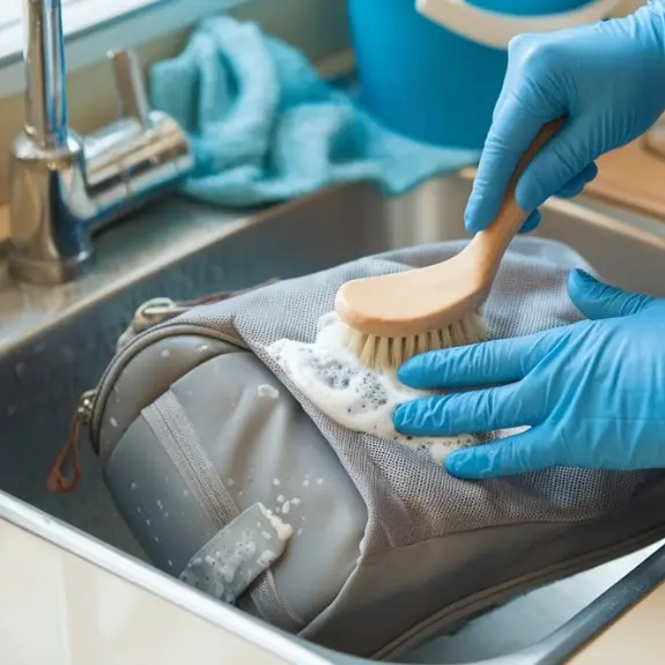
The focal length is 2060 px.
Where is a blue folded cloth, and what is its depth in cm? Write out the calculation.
Pixel: (276, 122)
Edge pixels: (149, 74), (466, 164)
Span in pixels = √((466 - 149)² + (164 - 74)²) = 330 px
Physical span ≈ 20.4 cm
Distance from the camera = focal length × physical span / span in pixels = 2060 × 20.4 / 330 = 127.3 cm
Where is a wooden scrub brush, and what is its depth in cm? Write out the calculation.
Pixel: (434, 290)
Edge pixels: (360, 359), (561, 124)
Span in pixels = √((561 - 360)² + (359 - 124)²) = 309 px
Physical span ≈ 14.6 cm
Distance from the camera = focal length × physical span / span in pixels = 2060 × 14.6 / 309 = 97.3 cm
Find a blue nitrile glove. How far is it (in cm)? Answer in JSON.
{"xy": [662, 399], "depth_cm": 93.2}
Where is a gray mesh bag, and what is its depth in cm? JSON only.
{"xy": [341, 484], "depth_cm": 94.1}
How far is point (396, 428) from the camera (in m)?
0.957
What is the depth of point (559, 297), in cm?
105.6
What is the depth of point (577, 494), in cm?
96.7
